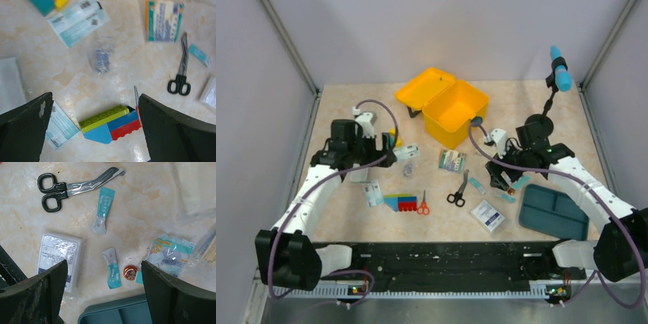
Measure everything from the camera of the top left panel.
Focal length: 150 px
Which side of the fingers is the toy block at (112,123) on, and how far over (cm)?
To be in line with the toy block at (112,123), the fingertips should slide 3.3 cm to the right.
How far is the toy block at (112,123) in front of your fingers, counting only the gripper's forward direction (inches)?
In the pointing direction, the distance still to close between the jaws and the toy block at (112,123) is 1.4 in.
